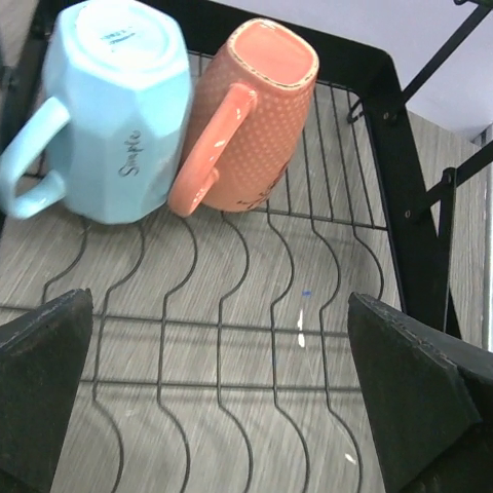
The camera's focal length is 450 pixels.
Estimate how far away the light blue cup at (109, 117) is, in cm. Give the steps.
Actual size: about 7.2 cm
Edge pixels: (43, 102), (184, 134)
Apparent size = sqrt((184 - 43)^2 + (134 - 102)^2) = 145 px
Distance = focal length * actual size / apparent size = 450 * 7.2 / 145 = 22.3 cm
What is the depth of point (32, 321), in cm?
11.1
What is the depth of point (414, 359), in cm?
9.7
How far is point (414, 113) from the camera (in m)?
0.506
